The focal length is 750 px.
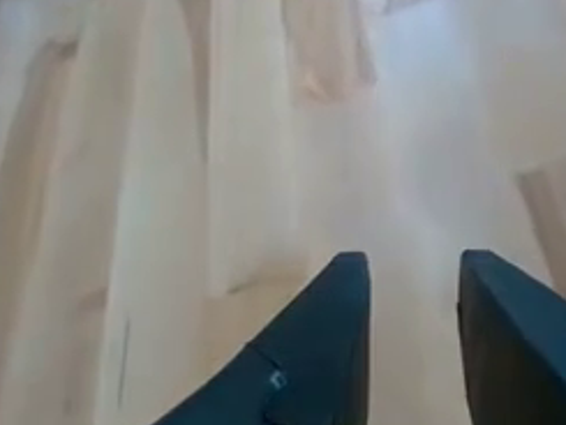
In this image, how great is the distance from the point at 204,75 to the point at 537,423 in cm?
35.4

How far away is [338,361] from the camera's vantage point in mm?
73

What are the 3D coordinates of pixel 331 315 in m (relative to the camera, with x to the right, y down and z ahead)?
(0.006, 0.011, 0.083)

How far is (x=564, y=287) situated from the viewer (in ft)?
0.825

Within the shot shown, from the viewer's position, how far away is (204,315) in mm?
308

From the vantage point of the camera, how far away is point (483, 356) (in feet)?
0.298

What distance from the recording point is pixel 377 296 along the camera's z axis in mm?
280

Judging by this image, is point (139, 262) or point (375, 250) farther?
point (139, 262)

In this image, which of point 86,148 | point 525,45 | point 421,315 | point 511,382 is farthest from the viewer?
point 86,148

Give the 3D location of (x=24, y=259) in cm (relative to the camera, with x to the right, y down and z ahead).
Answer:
(-11.9, 2.1, 37.2)

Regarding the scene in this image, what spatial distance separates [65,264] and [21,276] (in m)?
0.023

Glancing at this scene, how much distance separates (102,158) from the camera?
1.305 feet

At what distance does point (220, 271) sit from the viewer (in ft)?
1.047

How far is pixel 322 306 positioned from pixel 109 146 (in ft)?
1.087

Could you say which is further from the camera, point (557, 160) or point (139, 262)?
point (139, 262)

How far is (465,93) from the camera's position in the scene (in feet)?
1.066

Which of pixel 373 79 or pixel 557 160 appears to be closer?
pixel 557 160

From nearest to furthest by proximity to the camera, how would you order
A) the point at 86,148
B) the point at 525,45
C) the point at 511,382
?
the point at 511,382
the point at 525,45
the point at 86,148

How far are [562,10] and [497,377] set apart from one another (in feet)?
0.953

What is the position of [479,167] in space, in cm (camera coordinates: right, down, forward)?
(7.9, -1.8, 29.7)

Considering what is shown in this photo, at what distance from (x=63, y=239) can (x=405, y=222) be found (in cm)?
16.7

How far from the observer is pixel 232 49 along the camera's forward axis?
16.28 inches

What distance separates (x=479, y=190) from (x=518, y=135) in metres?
0.031
